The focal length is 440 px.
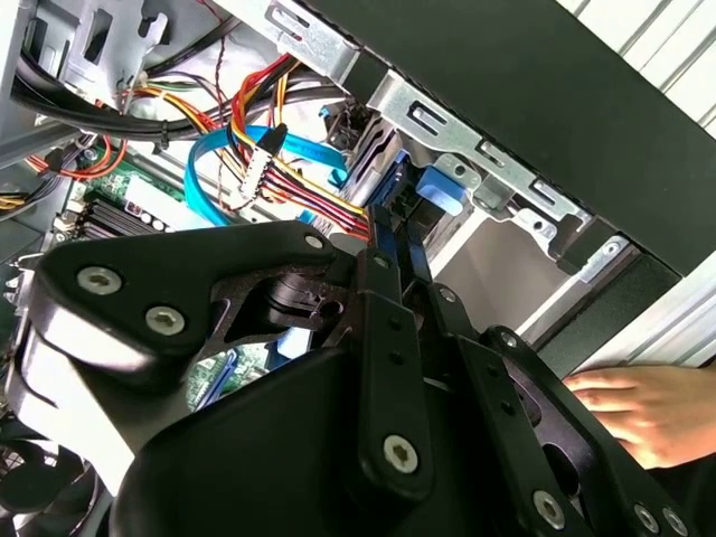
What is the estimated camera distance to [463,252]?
30.2 centimetres

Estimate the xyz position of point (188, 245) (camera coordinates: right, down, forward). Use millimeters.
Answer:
(-33, -4, 88)

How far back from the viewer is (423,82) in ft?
0.404

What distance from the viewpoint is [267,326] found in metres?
0.113

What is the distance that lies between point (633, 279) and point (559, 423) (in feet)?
0.255

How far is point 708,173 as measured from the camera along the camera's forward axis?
134mm

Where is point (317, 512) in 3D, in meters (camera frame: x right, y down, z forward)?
(-0.005, 0.034, 0.060)

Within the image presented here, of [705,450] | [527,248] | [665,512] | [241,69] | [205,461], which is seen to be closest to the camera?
[205,461]

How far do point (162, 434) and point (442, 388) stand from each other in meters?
0.056

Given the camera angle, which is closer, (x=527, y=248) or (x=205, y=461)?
(x=205, y=461)

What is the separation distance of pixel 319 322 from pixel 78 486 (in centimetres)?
33.7

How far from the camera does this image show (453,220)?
0.168 meters

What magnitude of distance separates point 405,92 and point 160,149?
23.2 centimetres

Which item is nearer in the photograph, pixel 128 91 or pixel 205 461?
pixel 205 461

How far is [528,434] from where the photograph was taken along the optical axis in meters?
0.081

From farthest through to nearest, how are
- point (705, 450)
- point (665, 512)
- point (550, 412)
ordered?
point (705, 450)
point (550, 412)
point (665, 512)

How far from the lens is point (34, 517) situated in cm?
30.9

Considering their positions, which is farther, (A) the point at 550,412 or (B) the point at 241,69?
(B) the point at 241,69

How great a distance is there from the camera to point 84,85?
0.233 m

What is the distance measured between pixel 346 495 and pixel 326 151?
0.518 feet

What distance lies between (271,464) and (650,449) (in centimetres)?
39.6

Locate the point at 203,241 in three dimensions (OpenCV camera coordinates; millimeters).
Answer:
(-32, -5, 91)

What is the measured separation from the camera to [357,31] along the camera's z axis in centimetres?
11.7
